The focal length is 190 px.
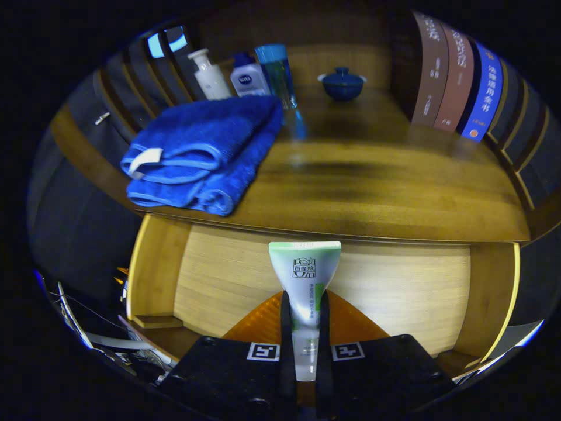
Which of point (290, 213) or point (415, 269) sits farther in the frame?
point (415, 269)

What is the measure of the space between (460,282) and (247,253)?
1.124 feet

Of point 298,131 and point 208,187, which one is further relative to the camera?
point 298,131

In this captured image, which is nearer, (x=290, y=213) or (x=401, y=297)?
(x=290, y=213)

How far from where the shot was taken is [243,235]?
0.305m

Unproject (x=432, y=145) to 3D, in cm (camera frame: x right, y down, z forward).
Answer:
(17.9, -9.5, 16.5)

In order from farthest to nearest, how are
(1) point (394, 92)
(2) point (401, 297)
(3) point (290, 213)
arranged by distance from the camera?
(1) point (394, 92)
(2) point (401, 297)
(3) point (290, 213)

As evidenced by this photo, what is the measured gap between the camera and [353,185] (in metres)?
0.165

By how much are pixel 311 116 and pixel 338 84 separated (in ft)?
0.239

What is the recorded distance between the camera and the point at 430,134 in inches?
6.85

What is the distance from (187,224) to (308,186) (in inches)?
10.06

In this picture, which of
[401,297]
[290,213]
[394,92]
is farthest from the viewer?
[394,92]

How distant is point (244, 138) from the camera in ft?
0.575

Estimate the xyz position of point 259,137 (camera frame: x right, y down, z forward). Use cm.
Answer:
(-2.6, -9.5, 20.3)

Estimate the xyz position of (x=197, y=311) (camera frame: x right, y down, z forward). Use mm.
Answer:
(-150, 194, 262)

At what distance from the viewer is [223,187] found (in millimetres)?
166

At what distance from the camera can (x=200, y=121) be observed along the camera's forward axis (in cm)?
18.7

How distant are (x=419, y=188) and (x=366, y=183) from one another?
54 millimetres

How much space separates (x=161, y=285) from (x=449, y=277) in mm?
457

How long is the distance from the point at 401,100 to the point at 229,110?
0.837 ft

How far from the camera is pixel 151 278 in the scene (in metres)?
0.232

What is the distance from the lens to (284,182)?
0.612 ft

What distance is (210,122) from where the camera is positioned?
0.584 ft
